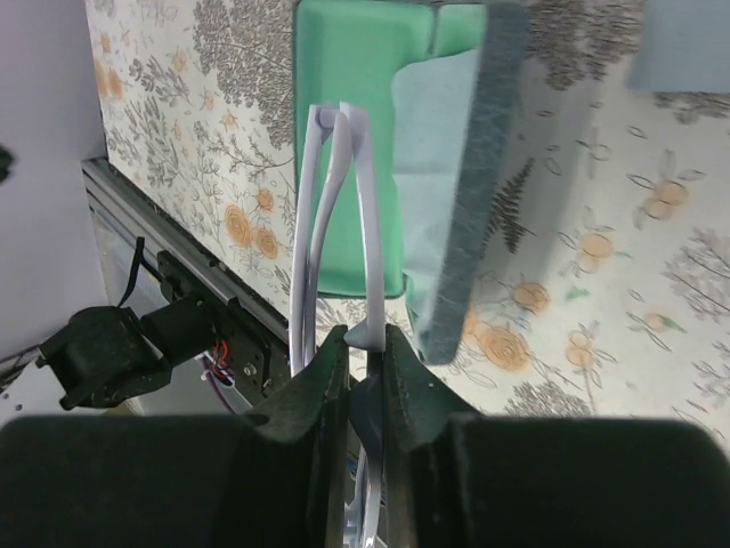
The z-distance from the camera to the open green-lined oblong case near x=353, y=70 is 217mm.
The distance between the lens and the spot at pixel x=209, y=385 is 574mm.
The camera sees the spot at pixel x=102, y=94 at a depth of 490mm.
